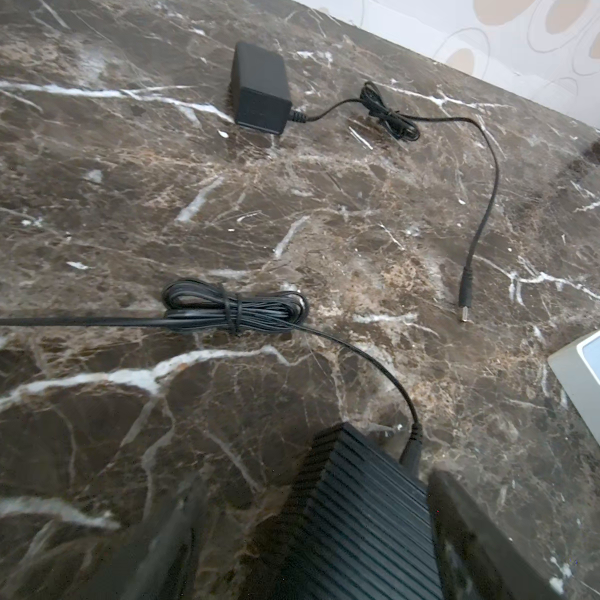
Query: Pick the item nearer the photo's left edge: the switch at (359, 519) or the loose barrel lead at (466, 306)?
Result: the switch
Query: Which way would a fan aimed from the loose barrel lead at (466, 306) at the switch at (359, 519) push the air, right or left as seen by the camera?
Result: left
